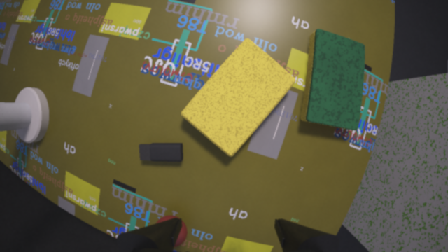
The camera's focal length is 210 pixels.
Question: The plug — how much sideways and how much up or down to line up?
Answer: Left: 7.7cm, up: 2.5cm.

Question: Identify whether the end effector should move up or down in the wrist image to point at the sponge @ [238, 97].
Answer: Up.

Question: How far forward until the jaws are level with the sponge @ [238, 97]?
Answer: 10.0cm.

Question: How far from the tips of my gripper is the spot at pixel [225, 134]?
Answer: 11.0cm.

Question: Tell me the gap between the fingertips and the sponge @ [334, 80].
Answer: 19.4cm.

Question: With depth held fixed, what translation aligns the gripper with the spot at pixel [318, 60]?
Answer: Right: 10.3cm, up: 13.2cm.

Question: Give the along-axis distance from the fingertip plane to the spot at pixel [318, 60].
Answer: 10.3cm.

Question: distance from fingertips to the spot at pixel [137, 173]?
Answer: 17.0cm.

